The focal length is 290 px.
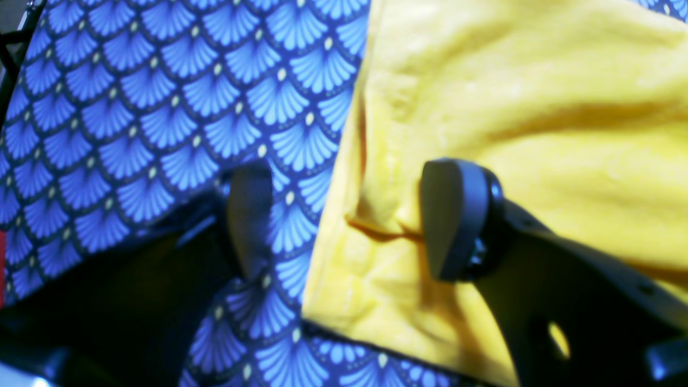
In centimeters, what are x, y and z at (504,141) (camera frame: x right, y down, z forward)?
(6.5, -2.1, 11.8)

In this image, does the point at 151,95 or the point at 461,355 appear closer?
the point at 461,355

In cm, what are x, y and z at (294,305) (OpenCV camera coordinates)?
(-2.2, 5.1, 13.3)

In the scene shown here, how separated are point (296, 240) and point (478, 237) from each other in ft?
0.275

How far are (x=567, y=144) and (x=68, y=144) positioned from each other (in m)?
0.250

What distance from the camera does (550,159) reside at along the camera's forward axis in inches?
4.49

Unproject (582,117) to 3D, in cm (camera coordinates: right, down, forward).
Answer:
(9.2, -2.9, 11.0)

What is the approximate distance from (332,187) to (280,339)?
72mm

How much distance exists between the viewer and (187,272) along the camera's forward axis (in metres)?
0.072

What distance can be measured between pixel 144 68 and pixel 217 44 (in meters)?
0.045

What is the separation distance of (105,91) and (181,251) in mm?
156

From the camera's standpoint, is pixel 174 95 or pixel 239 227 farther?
pixel 174 95

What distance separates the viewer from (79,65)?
0.175 metres

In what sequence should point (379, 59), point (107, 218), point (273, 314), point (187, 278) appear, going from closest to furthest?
point (187, 278)
point (379, 59)
point (273, 314)
point (107, 218)

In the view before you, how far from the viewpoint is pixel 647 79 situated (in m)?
0.103

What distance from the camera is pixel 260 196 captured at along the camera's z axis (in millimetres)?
103

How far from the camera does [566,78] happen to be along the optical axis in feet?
0.359

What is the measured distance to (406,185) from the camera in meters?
0.124

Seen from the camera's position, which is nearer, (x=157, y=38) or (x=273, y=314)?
(x=273, y=314)

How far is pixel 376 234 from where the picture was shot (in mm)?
128

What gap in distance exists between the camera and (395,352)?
0.122 m

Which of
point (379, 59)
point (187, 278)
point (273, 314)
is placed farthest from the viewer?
point (273, 314)

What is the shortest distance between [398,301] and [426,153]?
6.4 centimetres
